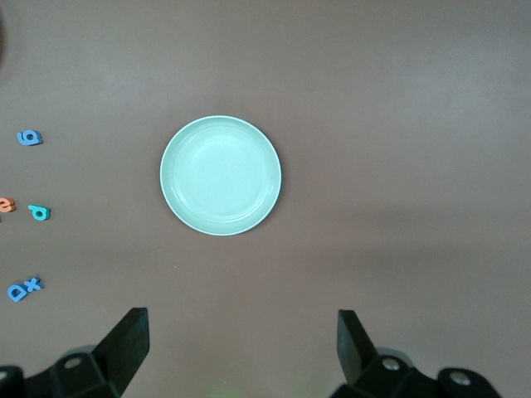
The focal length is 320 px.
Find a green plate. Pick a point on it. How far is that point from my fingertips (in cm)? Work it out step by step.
Where the fingertips would meet: pixel (246, 317), depth ≈ 16.4 cm
Green plate: pixel (221, 174), depth ≈ 54.8 cm
Forward = object depth - fingertip depth = 54.8 - 16.4 = 38.4 cm
Right of the fingertips ≈ -6.7 cm
Down from the fingertips ≈ -10.4 cm
Distance = √(forward² + right² + down²) = √(38.4² + (-6.7)² + (-10.4)²) = 40.3 cm
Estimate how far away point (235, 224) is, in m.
0.556
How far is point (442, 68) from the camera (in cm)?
51.8
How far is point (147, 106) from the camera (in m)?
0.529
